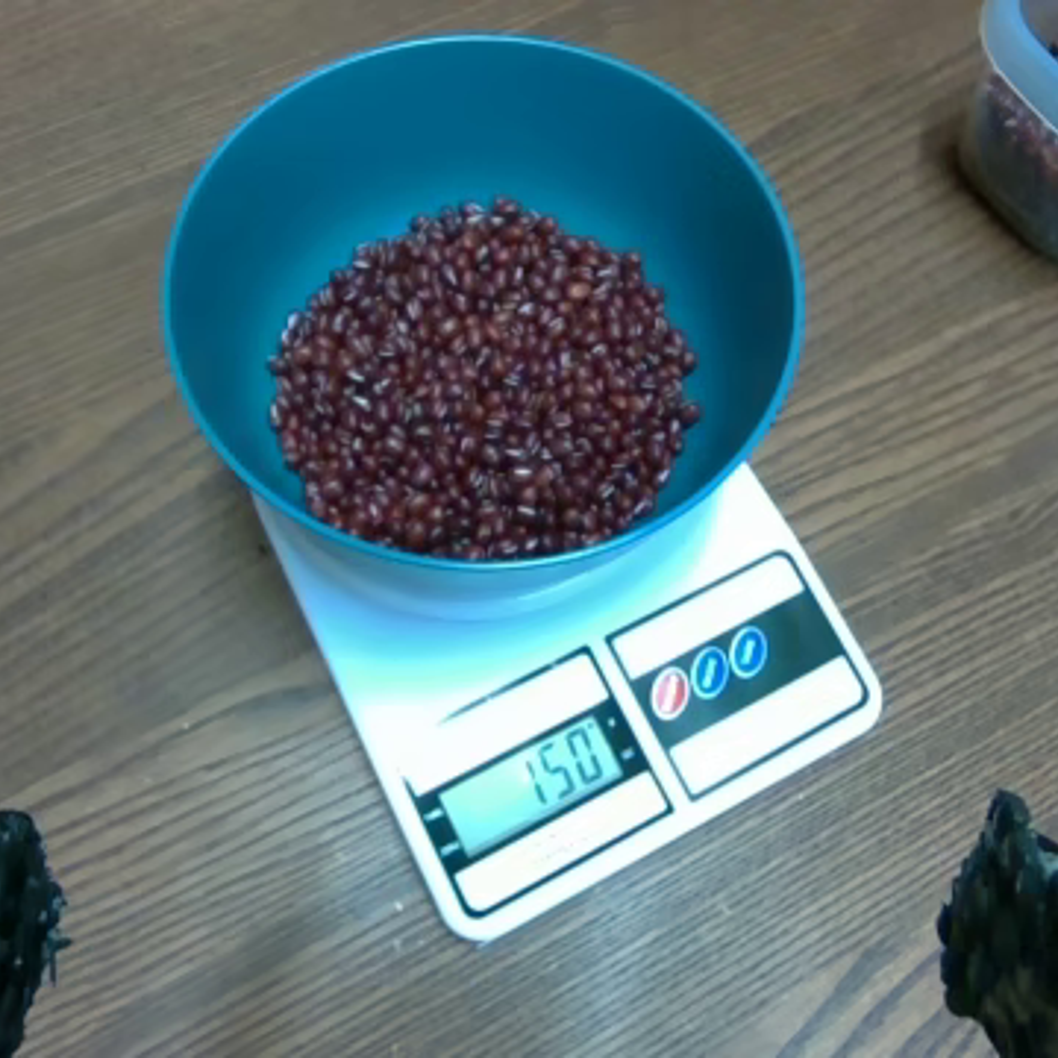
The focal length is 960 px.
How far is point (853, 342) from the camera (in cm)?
36.8
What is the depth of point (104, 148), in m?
0.39
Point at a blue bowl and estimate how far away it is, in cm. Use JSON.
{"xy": [448, 119], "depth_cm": 29.6}
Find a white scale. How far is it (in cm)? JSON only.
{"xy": [586, 715], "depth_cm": 29.0}
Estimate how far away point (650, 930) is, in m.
0.28
